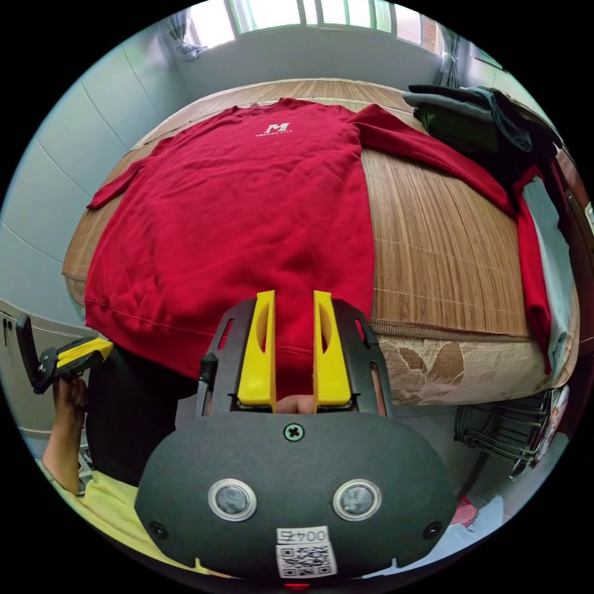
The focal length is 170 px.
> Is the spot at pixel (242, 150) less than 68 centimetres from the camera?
yes
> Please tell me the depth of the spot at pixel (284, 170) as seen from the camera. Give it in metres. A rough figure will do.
0.25 metres
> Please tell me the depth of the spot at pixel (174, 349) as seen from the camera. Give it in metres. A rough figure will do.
0.19 metres
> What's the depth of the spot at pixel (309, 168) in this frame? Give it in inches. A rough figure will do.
9 inches
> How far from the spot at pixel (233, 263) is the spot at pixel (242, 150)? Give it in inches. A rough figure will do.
12 inches
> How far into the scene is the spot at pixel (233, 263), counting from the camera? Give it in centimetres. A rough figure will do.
20 centimetres
